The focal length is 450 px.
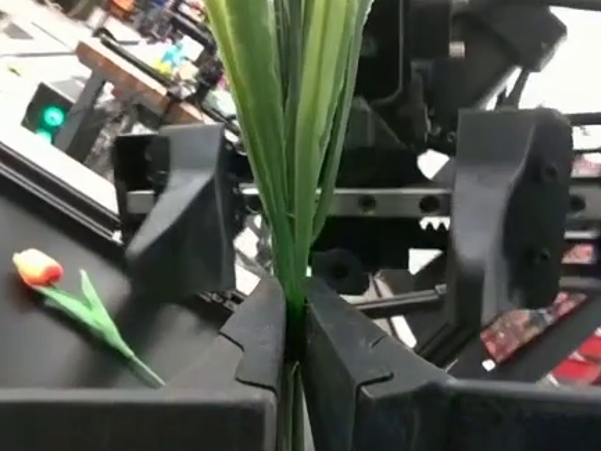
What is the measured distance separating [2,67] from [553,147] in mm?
3558

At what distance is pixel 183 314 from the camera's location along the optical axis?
549mm

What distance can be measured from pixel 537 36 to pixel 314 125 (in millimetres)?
170

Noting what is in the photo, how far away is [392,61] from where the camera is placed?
170 millimetres

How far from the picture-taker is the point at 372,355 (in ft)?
0.226

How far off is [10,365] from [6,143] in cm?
36.3

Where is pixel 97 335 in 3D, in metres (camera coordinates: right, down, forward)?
(-0.202, 0.109, 0.428)

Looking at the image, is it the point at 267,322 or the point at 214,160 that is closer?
the point at 267,322

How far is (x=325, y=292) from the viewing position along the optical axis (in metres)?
0.096

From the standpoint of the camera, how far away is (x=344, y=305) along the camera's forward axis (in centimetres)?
8.8

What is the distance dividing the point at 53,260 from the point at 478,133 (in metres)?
0.424

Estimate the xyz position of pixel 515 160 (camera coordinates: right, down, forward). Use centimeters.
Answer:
(6.1, -1.9, 13.5)

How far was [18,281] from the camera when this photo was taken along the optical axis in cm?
41.3

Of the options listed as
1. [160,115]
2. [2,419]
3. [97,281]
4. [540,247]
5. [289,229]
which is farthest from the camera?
[160,115]

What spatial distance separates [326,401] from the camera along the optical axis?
0.075 meters

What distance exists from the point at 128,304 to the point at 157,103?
1135 millimetres

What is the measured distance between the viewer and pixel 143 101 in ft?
4.809

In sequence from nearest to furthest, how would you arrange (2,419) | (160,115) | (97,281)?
(2,419) → (97,281) → (160,115)

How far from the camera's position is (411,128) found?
0.174 metres

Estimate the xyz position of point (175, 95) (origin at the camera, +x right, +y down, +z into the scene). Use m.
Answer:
(-0.438, -0.456, 1.527)

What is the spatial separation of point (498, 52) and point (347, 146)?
0.098 metres

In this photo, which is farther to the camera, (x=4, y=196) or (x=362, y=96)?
(x=4, y=196)

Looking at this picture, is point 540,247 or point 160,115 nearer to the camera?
point 540,247
